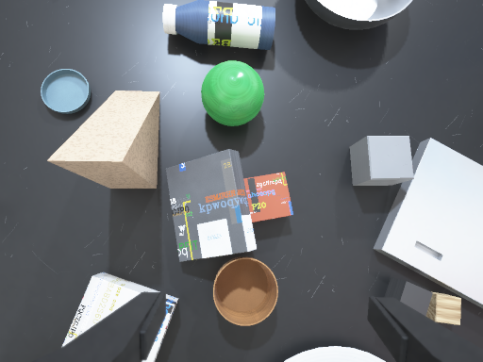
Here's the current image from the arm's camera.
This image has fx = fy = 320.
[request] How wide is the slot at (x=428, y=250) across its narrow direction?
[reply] 0.7 centimeters
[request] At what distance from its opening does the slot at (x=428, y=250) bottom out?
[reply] 0.7 centimeters
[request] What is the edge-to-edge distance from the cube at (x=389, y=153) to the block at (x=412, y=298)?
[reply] 10.3 centimeters
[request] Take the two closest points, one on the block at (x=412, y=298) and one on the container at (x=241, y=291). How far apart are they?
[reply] 12.5 centimeters
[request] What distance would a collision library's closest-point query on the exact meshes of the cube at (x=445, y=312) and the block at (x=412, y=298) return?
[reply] 0.7 centimeters
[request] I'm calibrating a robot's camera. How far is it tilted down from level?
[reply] 80 deg
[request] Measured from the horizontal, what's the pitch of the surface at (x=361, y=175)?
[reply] 90 deg
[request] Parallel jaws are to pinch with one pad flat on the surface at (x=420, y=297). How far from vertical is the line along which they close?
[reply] 0 deg
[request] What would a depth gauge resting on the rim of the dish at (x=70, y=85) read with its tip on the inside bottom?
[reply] 0.8 centimeters
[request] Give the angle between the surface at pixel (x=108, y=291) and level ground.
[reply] 0 deg
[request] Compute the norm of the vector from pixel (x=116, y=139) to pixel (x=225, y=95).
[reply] 11.4 centimeters
